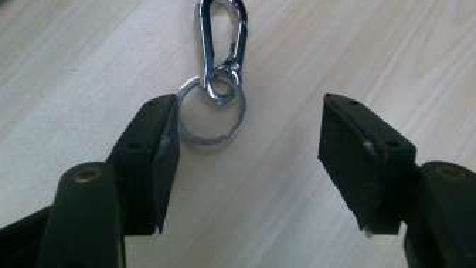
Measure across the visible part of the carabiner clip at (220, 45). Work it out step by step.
Real span: about 1.8 cm
Endpoints: (203, 47), (246, 44)
Span in pixels = sqrt((246 - 203)^2 + (47 - 44)^2) = 43 px
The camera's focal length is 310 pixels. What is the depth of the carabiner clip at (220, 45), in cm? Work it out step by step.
Distance = focal length * real span / span in pixels = 310 * 1.8 / 43 = 13.0 cm
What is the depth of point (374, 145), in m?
0.072
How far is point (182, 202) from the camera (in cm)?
12.6
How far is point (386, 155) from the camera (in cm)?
6.8
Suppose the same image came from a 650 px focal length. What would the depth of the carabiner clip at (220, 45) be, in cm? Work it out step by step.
Distance = focal length * real span / span in pixels = 650 * 1.8 / 43 = 27.2 cm
